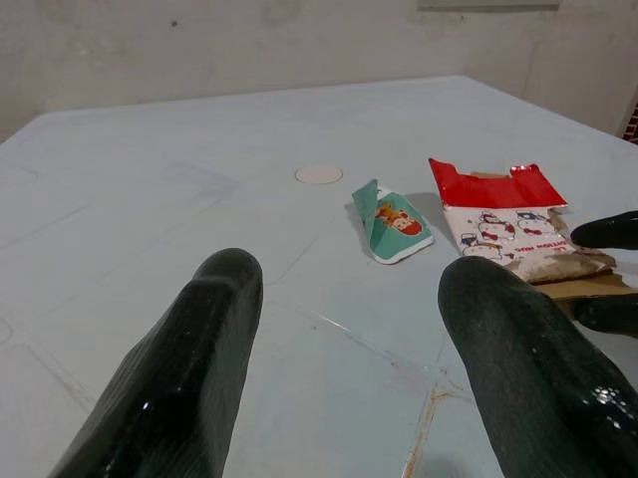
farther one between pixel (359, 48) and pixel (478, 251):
pixel (359, 48)
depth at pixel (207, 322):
2.6 inches
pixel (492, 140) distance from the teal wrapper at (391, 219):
10.2 inches
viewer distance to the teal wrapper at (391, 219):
12.8 inches
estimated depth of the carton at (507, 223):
12.5 inches
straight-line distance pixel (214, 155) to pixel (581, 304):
15.5 inches
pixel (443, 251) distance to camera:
11.7 inches
